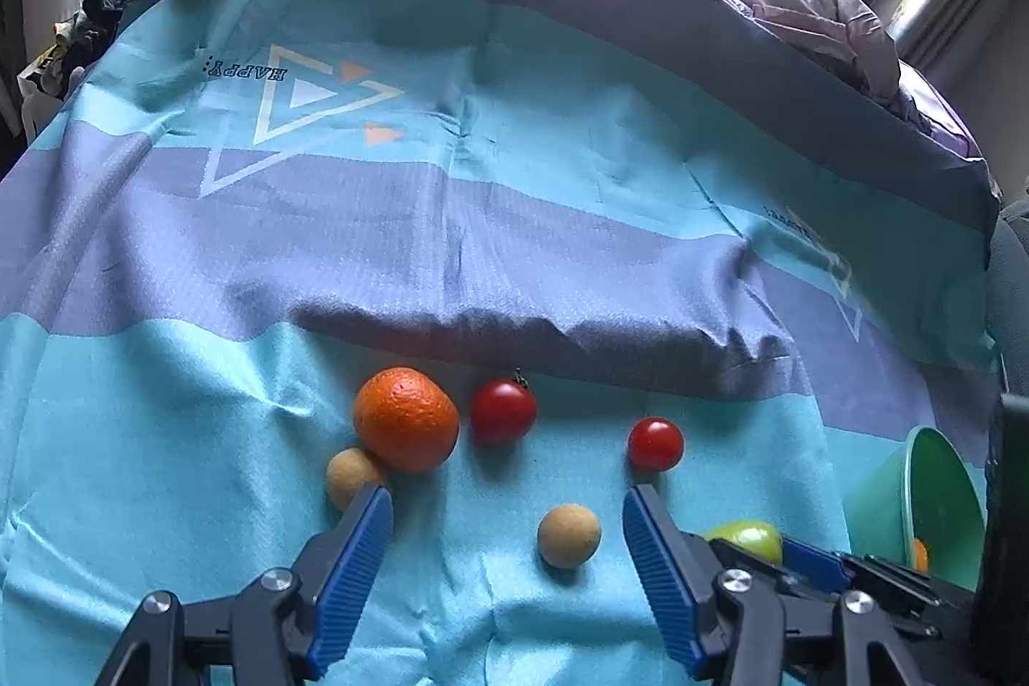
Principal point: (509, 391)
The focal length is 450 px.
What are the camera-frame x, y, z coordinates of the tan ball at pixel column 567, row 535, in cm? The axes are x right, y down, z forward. (2.1, 6.1, 16.9)
